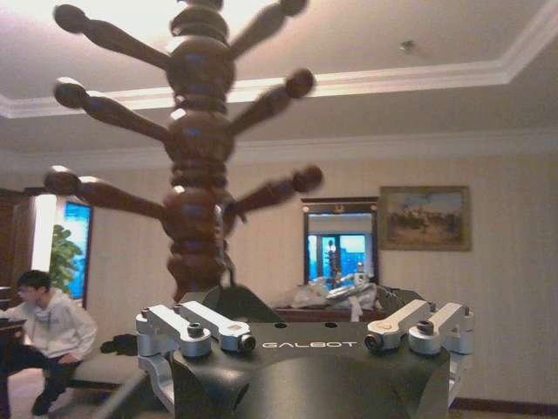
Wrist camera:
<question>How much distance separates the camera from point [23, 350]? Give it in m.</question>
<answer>approx. 2.767 meters</answer>
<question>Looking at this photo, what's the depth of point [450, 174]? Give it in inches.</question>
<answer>approx. 130.3 inches</answer>
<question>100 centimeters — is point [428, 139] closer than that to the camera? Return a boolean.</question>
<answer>false</answer>
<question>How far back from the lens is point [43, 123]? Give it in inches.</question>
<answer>approx. 125.0 inches</answer>
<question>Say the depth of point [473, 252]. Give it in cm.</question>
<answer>approx. 318.2 centimeters</answer>
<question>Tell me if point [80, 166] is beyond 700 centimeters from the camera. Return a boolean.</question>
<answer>false</answer>
